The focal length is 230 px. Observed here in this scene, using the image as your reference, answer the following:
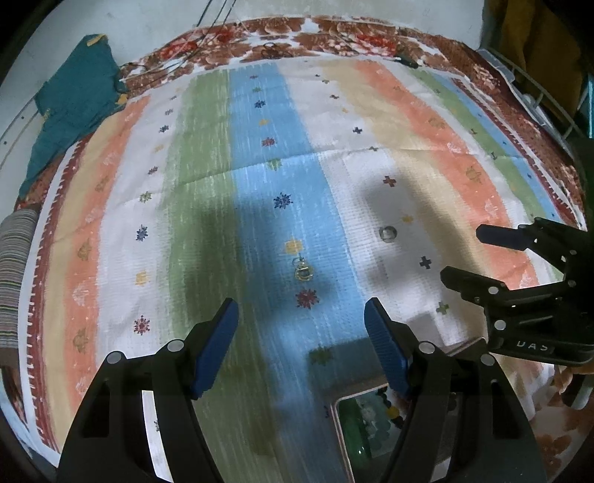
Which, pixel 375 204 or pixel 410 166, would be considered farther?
pixel 410 166

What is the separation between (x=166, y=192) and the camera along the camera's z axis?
0.885ft

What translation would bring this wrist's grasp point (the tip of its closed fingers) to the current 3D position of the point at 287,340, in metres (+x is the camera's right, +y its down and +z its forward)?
(-0.013, 0.054, 0.071)

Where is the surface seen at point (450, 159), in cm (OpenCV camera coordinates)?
(25.6, -14.7, 31.2)

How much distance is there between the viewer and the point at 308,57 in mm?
469

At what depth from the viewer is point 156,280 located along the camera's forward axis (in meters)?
0.22

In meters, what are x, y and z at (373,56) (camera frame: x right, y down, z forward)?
(0.224, -0.583, 0.500)

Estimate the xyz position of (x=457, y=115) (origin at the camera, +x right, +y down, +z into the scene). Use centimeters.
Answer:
(38.2, -31.5, 39.1)

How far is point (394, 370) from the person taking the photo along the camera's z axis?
0.245ft

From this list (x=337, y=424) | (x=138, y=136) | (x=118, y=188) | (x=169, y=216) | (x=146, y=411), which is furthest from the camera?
(x=138, y=136)

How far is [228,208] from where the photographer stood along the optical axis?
262 mm

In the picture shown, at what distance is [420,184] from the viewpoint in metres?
0.28

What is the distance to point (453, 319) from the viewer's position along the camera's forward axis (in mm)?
205

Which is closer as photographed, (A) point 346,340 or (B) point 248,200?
(A) point 346,340

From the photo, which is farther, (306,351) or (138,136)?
(138,136)

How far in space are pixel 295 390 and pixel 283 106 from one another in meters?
0.42

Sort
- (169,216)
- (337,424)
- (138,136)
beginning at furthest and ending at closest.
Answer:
(138,136), (169,216), (337,424)

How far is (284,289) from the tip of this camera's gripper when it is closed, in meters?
0.10

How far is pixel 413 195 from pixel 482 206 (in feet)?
0.47

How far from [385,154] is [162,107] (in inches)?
18.39

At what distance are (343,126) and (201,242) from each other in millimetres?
275

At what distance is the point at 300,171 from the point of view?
0.935 ft

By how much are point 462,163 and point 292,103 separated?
0.33m

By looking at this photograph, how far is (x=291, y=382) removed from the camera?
0.18 m

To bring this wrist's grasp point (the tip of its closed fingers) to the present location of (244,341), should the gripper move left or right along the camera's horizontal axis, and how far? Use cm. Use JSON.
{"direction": "left", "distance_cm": 5.4}

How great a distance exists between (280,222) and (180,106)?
1.196ft

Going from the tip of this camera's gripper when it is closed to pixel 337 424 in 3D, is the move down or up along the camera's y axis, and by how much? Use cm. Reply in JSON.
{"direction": "down", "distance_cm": 8.4}
